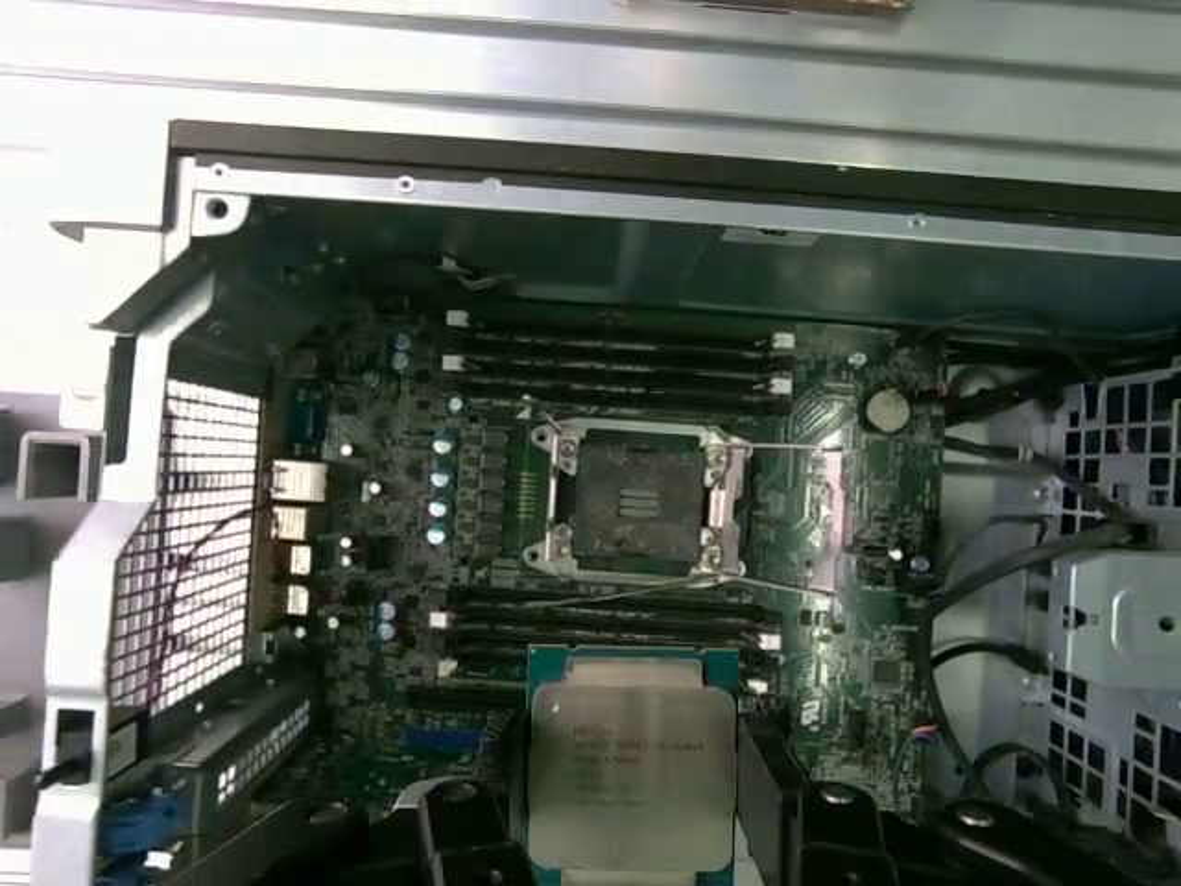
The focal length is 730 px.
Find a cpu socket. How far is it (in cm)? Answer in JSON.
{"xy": [646, 493], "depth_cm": 34.2}
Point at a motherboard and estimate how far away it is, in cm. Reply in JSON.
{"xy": [560, 475], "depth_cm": 34.2}
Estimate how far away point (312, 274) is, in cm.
27.6
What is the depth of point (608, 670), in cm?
15.6
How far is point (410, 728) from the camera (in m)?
0.340
